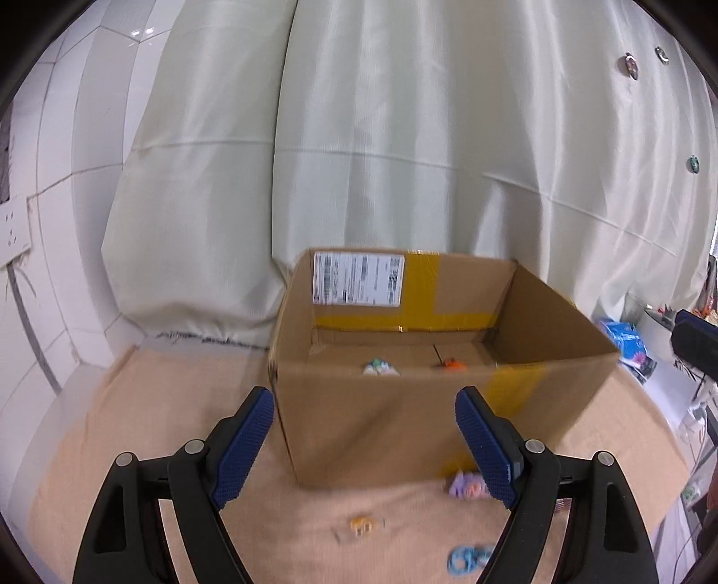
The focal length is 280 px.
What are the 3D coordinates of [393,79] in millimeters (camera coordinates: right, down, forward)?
(37, -299, 257)

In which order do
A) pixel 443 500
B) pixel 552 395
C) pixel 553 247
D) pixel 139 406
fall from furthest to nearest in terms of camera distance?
pixel 553 247 > pixel 139 406 > pixel 443 500 > pixel 552 395

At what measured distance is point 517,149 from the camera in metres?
0.27

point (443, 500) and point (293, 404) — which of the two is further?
point (443, 500)

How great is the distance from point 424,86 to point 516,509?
41.8 cm

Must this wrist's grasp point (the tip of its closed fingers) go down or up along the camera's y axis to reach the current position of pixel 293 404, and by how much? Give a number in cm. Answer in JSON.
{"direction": "down", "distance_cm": 2.4}

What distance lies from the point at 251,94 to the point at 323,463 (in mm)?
373

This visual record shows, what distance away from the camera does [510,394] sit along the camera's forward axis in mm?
180

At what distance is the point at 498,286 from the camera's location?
41.0 centimetres

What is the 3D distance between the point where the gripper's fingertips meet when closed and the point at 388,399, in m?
0.04

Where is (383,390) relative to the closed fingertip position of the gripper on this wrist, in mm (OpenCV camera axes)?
(12, 12, 33)

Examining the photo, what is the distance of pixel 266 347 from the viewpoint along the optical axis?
1.421ft

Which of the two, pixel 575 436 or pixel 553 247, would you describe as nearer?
pixel 575 436

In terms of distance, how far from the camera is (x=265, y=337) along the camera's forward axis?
1.449ft

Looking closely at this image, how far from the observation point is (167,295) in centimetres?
30.5

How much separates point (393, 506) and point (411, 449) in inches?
3.32

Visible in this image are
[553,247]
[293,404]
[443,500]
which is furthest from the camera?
[553,247]

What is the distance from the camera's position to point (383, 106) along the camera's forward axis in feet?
0.91

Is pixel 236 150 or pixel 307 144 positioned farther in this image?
pixel 307 144

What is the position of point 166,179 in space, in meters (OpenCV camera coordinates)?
(-0.214, -0.146, 0.215)

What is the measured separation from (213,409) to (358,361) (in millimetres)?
219

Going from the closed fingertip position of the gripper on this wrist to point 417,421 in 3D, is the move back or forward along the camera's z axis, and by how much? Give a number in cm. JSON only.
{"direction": "forward", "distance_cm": 5.3}

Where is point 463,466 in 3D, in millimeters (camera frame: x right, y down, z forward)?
(103, 157, 240)

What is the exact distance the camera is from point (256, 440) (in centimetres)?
8.7

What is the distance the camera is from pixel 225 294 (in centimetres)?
34.8

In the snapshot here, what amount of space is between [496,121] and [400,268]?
254 mm

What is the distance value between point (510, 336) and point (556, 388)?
23.7cm
